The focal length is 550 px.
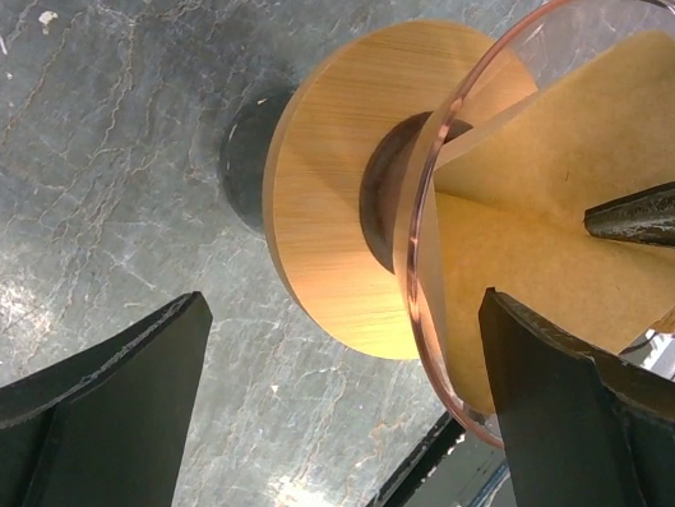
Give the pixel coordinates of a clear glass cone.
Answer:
[567,37]

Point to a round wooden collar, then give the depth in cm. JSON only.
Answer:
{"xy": [342, 178], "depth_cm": 17.7}

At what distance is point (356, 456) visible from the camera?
1.268ft

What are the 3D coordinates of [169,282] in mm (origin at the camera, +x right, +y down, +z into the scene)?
(-92, 16, 304)

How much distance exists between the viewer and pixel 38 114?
0.853 ft

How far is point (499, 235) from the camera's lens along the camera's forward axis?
169 millimetres

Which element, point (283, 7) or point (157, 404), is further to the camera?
point (283, 7)

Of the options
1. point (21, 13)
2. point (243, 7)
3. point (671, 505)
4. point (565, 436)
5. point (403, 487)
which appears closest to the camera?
point (671, 505)

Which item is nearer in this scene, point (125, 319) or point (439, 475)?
point (125, 319)

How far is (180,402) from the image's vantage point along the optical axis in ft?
0.415

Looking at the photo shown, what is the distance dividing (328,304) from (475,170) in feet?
0.211

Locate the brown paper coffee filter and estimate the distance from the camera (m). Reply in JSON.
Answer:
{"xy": [567, 235], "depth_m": 0.164}

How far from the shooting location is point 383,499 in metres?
0.408

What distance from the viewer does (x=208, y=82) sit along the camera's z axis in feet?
0.950

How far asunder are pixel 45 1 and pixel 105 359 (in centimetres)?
22.4

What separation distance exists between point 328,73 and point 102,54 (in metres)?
0.154

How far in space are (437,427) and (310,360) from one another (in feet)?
0.413

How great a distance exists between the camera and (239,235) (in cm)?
31.5

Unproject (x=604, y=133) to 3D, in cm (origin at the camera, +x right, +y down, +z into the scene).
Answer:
(7.5, -3.4, 15.1)

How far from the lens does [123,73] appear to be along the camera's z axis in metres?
0.271
